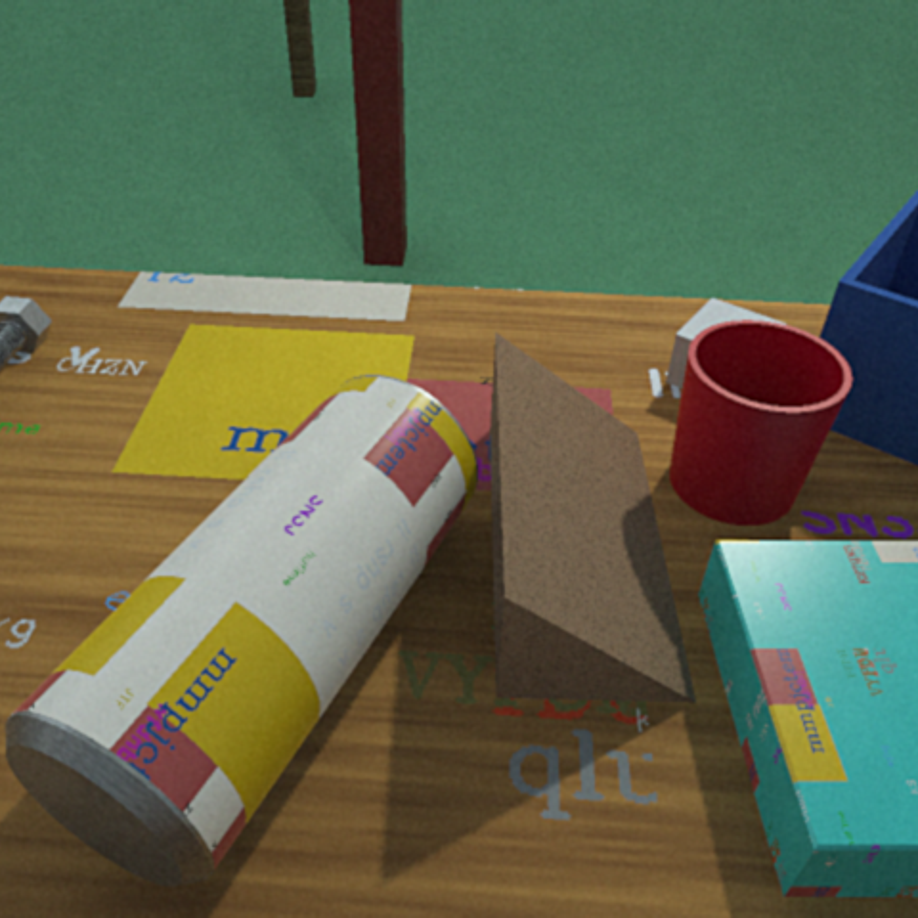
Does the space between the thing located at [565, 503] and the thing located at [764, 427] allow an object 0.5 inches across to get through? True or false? False
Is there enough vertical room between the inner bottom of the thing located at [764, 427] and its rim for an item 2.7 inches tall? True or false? False
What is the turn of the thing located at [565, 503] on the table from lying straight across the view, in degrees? 89°
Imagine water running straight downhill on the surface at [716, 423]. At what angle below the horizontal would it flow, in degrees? 87°
